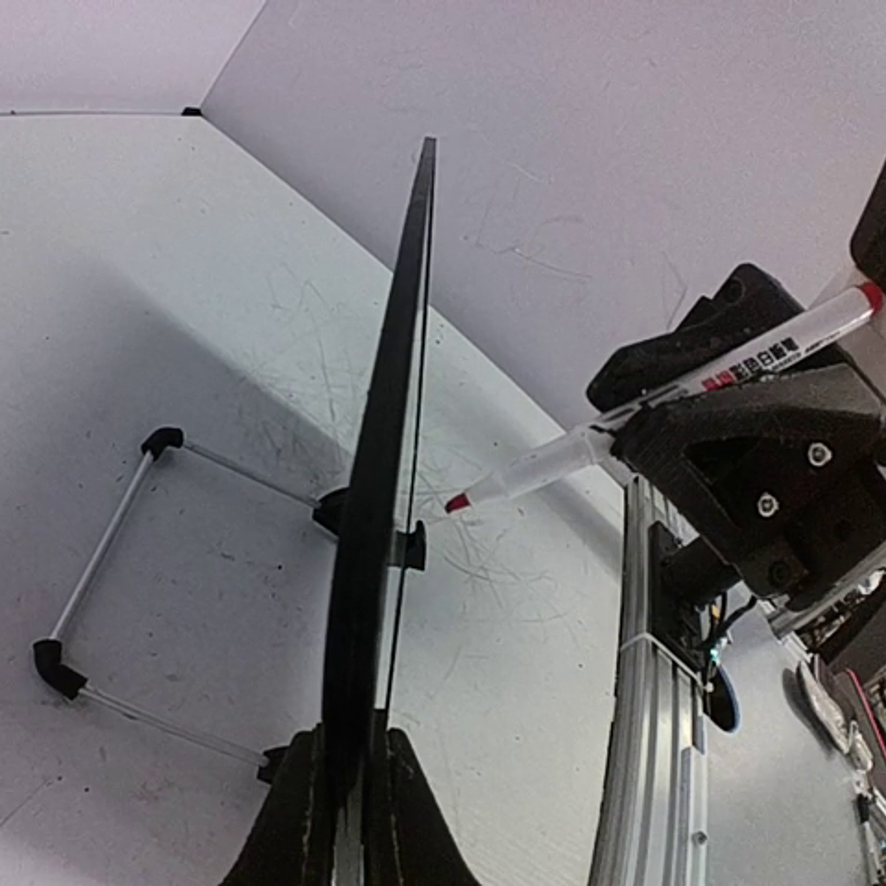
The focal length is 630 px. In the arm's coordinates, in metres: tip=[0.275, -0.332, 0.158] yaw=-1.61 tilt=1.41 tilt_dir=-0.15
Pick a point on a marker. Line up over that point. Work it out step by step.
Marker: at (844, 312)
Spot straight below the gripper: (112, 875)
Error right in the picture ~ 0.080 m
Error up in the picture ~ 0.076 m
Picture right, in the arm's axes = (cos(yaw), sin(yaw)) = (cos(-1.61), sin(-1.61)) = (-0.039, -0.999)
Picture up, in the arm's axes = (-sin(yaw), cos(yaw)) = (0.999, -0.039)
Move = error right * picture right + error up * picture up = 0.080 * (-0.039, -0.999) + 0.076 * (0.999, -0.039) = (0.073, -0.083) m
New position = tip + move = (0.275, -0.332) + (0.073, -0.083) = (0.348, -0.415) m
Length of the move = sqrt(0.073**2 + (-0.083)**2) = 0.111 m
Lined up before moving (within 0.02 m)? 0.111 >= 0.02, so no
